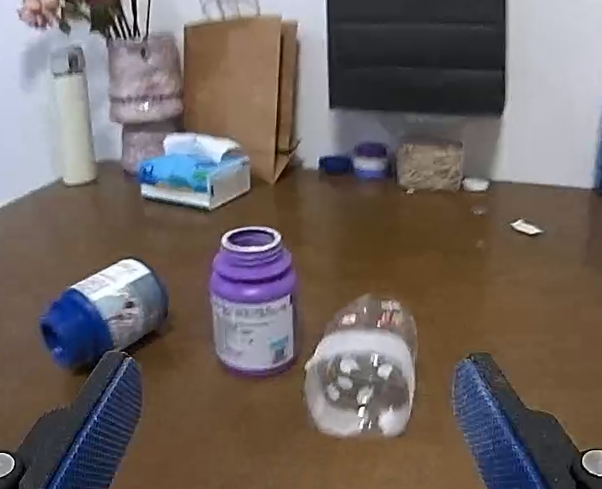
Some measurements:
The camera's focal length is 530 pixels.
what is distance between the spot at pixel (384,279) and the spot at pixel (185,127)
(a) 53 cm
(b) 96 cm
a

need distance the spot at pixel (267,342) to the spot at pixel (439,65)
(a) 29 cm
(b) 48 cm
b

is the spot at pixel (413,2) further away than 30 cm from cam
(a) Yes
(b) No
a

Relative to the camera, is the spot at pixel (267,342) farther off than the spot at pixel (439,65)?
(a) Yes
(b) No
b

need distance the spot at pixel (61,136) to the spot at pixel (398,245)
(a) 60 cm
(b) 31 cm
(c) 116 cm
a

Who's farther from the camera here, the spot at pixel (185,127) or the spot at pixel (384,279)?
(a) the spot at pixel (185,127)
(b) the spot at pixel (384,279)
a

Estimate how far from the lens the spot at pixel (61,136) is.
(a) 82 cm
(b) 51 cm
a

